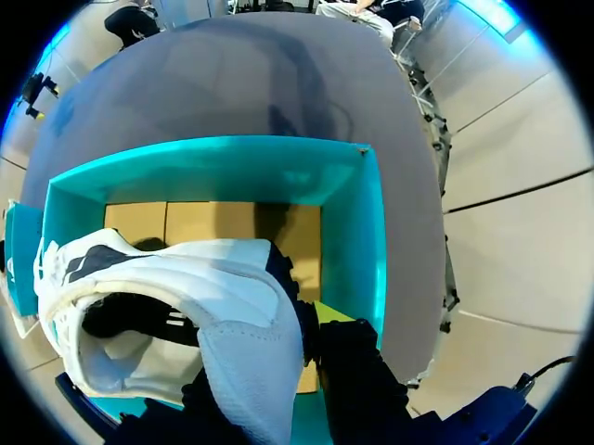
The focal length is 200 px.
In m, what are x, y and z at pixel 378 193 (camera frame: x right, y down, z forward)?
(0.053, -0.022, 0.118)

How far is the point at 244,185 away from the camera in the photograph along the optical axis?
0.612 ft

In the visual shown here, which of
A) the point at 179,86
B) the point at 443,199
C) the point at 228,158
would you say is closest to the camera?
the point at 228,158

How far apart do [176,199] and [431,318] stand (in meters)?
0.45

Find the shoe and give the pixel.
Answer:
[186, 277]

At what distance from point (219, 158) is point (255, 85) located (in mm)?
247

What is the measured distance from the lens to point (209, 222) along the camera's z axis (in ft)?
0.77

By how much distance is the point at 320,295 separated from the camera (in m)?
0.24

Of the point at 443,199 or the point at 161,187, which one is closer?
the point at 161,187

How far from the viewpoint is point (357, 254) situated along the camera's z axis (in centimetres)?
13.9

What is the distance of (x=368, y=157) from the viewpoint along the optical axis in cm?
11.9

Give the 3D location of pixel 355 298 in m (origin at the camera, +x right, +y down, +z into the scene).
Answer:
(0.046, 0.055, 0.139)

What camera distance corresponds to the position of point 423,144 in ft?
0.99

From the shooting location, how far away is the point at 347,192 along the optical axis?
15.9cm

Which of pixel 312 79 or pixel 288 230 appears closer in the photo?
pixel 288 230

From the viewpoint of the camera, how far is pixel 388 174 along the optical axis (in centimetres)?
27.9

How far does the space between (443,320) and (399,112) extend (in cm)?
149.3

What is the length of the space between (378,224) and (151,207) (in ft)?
0.93
